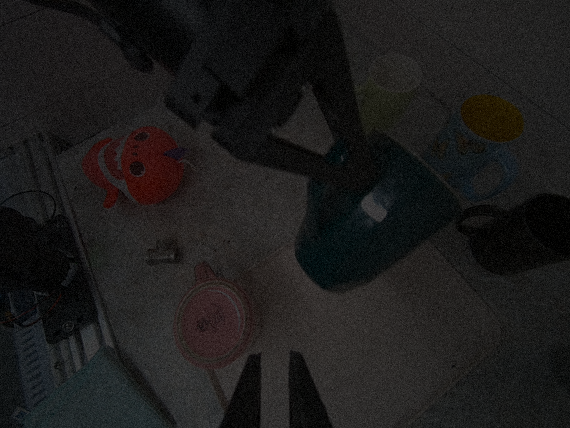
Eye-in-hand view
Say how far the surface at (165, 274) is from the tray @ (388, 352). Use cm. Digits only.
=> 35.6
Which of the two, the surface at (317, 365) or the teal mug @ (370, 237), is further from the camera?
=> surface at (317, 365)
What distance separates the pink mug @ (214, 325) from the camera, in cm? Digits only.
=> 24.2
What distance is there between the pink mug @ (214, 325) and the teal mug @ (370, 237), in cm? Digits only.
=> 18.0
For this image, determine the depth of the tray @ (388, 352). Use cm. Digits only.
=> 33.2
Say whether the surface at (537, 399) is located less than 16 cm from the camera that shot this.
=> No
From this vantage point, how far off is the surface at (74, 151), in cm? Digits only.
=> 48.3
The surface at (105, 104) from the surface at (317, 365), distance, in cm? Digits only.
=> 65.1
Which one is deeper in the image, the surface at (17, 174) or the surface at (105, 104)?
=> surface at (105, 104)
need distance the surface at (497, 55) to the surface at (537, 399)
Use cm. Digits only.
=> 49.2
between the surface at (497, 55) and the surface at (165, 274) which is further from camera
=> surface at (497, 55)
